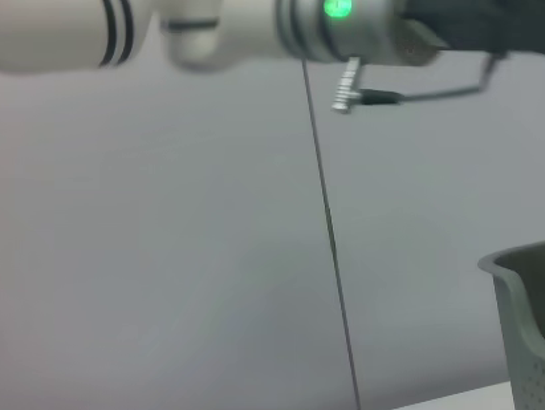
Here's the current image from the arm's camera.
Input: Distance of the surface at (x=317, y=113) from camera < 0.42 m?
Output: No
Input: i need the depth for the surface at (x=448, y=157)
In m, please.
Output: About 0.831 m
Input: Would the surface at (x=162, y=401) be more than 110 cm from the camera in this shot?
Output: No
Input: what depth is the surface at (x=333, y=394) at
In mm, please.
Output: About 830 mm
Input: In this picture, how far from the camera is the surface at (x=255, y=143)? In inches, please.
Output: About 31.3 in
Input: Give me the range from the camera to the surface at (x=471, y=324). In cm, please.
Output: About 85.0 cm
